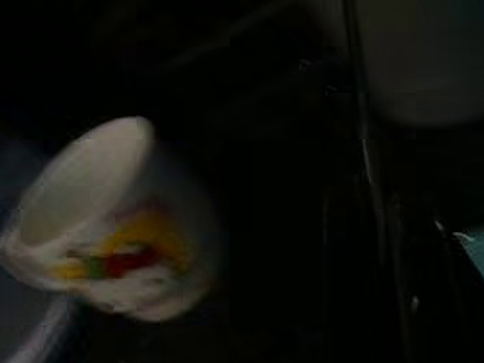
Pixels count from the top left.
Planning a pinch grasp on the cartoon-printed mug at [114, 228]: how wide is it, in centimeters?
8.7 cm
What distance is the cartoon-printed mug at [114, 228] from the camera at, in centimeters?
27.2 cm
